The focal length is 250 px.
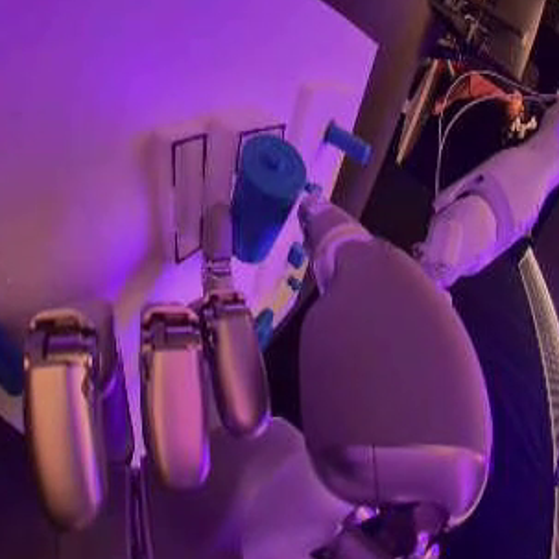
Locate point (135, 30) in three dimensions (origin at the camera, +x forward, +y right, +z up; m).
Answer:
(0.062, -0.051, 0.072)

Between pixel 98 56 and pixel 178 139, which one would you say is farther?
pixel 178 139

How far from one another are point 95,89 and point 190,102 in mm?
45

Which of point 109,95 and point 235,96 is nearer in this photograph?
point 109,95

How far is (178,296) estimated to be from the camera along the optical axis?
0.516 ft

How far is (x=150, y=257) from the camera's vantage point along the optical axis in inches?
4.81

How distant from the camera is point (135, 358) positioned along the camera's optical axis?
14.1 centimetres

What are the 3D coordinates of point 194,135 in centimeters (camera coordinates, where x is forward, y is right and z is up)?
(9.7, -3.6, 5.0)

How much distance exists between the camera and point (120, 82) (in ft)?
0.22

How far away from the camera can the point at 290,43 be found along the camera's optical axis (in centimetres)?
12.9

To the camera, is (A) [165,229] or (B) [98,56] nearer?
(B) [98,56]

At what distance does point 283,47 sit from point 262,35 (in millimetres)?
21

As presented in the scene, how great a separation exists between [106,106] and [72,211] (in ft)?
0.11

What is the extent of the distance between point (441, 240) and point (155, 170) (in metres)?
0.35

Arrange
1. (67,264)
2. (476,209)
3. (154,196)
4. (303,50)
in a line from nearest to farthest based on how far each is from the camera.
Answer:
1. (67,264)
2. (154,196)
3. (303,50)
4. (476,209)

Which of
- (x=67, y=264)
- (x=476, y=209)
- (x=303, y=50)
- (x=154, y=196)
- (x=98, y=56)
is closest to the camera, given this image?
(x=98, y=56)

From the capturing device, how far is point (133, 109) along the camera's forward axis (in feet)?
0.26

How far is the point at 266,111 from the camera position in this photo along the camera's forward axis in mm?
145

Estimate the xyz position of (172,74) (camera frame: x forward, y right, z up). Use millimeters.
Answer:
(84, -44, 69)

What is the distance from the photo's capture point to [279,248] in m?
0.26

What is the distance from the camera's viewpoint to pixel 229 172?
0.398 feet

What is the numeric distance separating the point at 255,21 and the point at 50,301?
14.6 centimetres

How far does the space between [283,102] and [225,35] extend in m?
0.07
